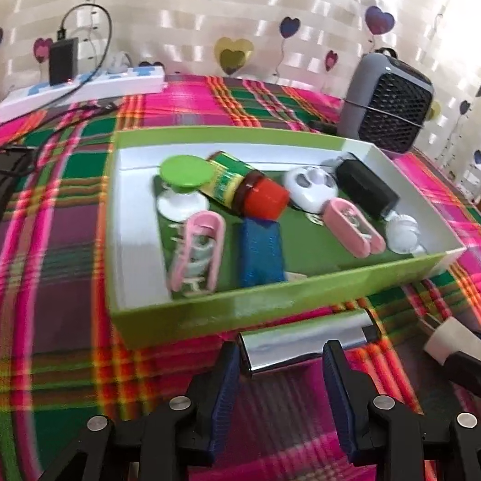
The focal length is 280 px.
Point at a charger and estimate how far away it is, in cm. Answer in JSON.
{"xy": [457, 347], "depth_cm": 13.6}
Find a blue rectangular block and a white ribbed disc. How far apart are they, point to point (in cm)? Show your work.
Blue rectangular block: pixel (260, 254), depth ~ 14.7 cm
White ribbed disc: pixel (404, 235), depth ~ 19.6 cm
Gap in the image plane ~ 10.6 cm
Depth gap = 19.6 - 14.7 = 4.9 cm
Total distance = sqrt(gap in the image plane**2 + depth gap**2) = sqrt(10.6**2 + 4.9**2) = 11.7 cm
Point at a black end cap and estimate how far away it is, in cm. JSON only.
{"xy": [371, 333], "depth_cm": 14.4}
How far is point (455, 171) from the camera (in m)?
0.776
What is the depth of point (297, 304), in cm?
13.8
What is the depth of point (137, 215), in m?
0.158
